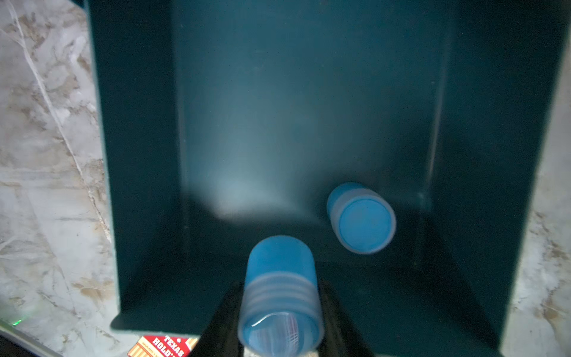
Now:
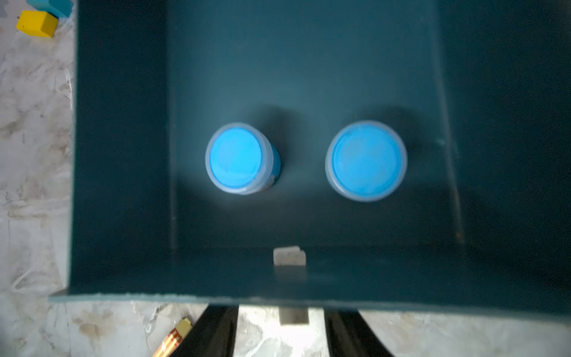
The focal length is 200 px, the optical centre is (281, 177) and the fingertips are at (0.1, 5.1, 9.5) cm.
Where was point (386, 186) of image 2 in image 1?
[377, 245]
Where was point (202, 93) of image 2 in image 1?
[213, 110]
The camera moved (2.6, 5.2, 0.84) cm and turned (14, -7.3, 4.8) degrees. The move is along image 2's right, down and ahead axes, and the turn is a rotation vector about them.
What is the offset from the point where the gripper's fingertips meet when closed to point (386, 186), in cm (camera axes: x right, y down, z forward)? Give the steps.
Same point in image 1: (377, 245)
Lens distortion: small
With the camera's turn undone = (377, 245) rotated by (-14, 7.3, -4.8) degrees = (435, 303)
Parallax in y = 303 - 186 = 117 px
Pixels from centre = 303 - 177 = 126 px
Depth = (focal length * move down - pixels from centre * move ahead) / parallax = (200 * 5.2 - 126 * 0.84) / 117 = (1040 - 105.84) / 117 = 934.16 / 117 = 8.0 cm
Right of the camera = (x - centre x) * depth / focal length = (386 - 281) * 8.0 / 200 = 4.2 cm
Down from the camera = (y - centre y) * depth / focal length = (186 - 177) * 8.0 / 200 = 0.4 cm
From the fingertips = (right, down, depth) - fingertips = (4.2, 0.4, 8.0) - (0.1, 5.1, 9.5) = (4.1, -4.7, -1.5) cm
Would the fingertips close on that exact spot? no
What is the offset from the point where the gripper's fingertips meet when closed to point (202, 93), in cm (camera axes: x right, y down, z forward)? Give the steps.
Same point in image 1: (213, 110)
Lens distortion: small
With the camera's turn undone = (213, 110) rotated by (-14, 7.3, -4.8) degrees = (240, 167)
Parallax in y = 167 - 93 = 74 px
Pixels from centre = 167 - 177 = -10 px
Depth = (focal length * move down - pixels from centre * move ahead) / parallax = (200 * 5.2 - (-10) * 0.84) / 74 = (1040 - (-8.4)) / 74 = 1048.4 / 74 = 14.2 cm
Right of the camera ~ -5.6 cm
Down from the camera ~ -5.6 cm
From the fingertips = (right, down, depth) - fingertips = (-5.6, -5.6, 14.2) - (0.1, 5.1, 9.5) = (-5.7, -10.7, 4.7) cm
Would the fingertips close on that exact spot? no
